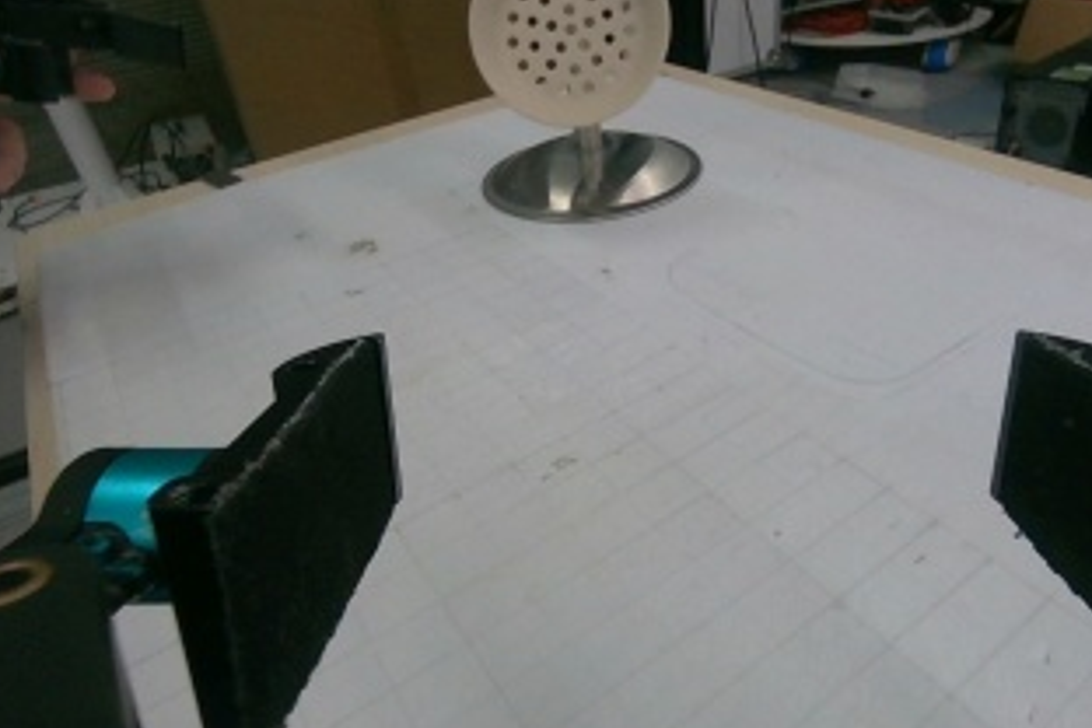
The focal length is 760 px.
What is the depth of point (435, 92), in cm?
203.7
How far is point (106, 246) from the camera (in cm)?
49.7
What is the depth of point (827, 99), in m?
2.56
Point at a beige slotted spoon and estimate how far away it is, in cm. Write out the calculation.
Pixel: (568, 22)
Edges: (484, 80), (659, 64)
Span in the image = √((659 - 484)² + (80 - 64)²) = 176 px
True span ≈ 10.5 cm
Distance from the camera = focal length · true span / span in the image = 760 · 10.5 / 176 = 45.3 cm
